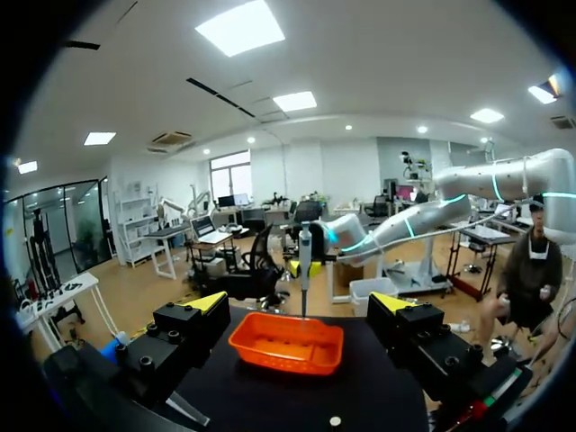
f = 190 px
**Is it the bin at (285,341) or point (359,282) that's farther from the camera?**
point (359,282)

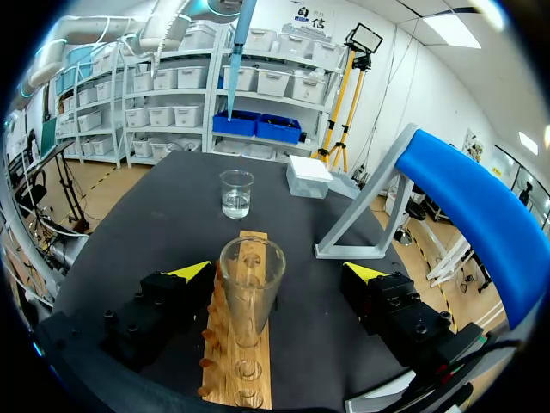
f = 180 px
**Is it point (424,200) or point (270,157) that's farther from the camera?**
point (424,200)

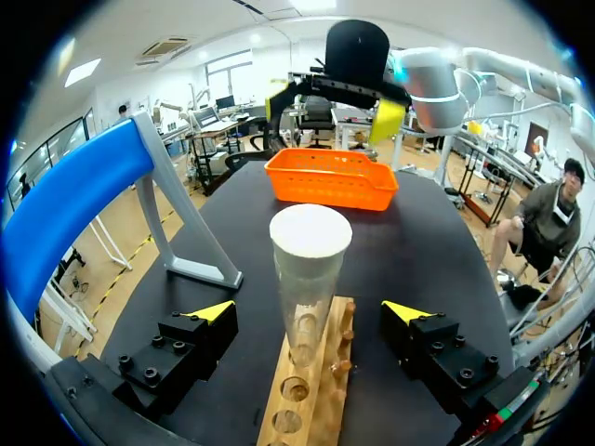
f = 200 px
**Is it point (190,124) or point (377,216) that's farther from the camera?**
point (190,124)

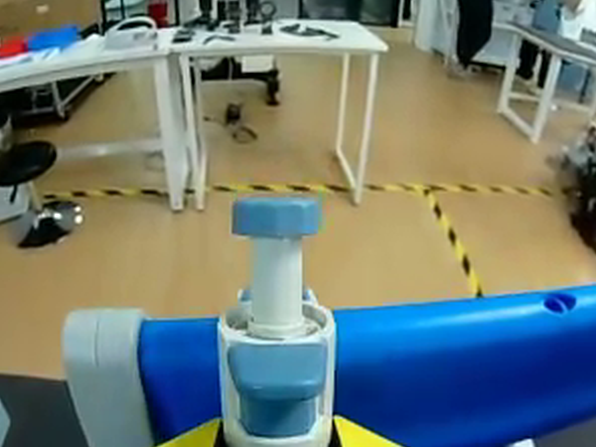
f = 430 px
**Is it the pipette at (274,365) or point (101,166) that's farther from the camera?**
point (101,166)

